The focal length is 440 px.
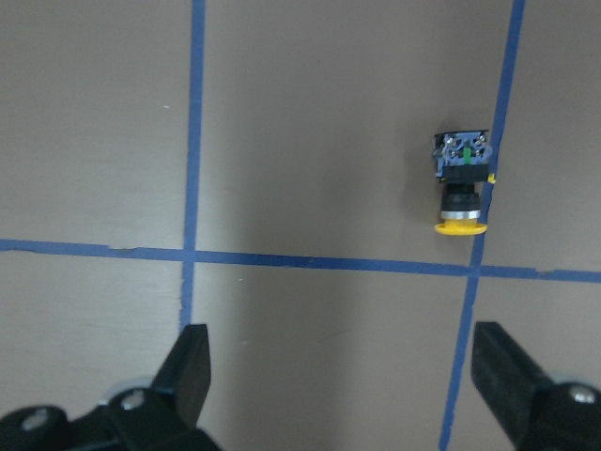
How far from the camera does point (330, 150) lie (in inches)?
13.72

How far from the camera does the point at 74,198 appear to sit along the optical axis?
346 mm

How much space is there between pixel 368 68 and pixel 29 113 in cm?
26.1

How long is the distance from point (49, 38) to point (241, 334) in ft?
0.89

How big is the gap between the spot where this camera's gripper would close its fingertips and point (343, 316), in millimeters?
221

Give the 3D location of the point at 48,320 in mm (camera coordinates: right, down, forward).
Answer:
(-216, 80, 364)

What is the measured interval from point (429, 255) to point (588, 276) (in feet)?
0.47

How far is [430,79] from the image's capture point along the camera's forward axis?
1.122 ft

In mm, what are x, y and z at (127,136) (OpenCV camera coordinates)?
(-140, -68, 339)

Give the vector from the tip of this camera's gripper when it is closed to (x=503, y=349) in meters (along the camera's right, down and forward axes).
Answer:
(0.043, -0.004, -0.037)

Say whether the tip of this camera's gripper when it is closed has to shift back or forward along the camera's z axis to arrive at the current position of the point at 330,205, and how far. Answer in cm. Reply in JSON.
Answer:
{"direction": "forward", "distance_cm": 19.7}

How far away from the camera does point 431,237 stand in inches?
14.42

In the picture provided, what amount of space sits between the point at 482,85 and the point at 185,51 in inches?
9.07

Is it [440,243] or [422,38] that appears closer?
[422,38]

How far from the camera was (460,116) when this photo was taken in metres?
0.35

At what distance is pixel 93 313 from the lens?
365mm

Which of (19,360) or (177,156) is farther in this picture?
(19,360)

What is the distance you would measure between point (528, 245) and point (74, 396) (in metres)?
0.41

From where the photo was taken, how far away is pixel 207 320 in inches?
14.58

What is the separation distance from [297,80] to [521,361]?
27.3 cm

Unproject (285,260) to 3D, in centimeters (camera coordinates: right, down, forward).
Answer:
(-1.9, 3.0, 36.4)

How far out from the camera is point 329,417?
1.289 ft

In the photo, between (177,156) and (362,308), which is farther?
(362,308)

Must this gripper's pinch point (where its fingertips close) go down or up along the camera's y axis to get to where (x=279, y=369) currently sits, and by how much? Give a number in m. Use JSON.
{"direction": "down", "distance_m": 0.088}

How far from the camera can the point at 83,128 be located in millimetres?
336
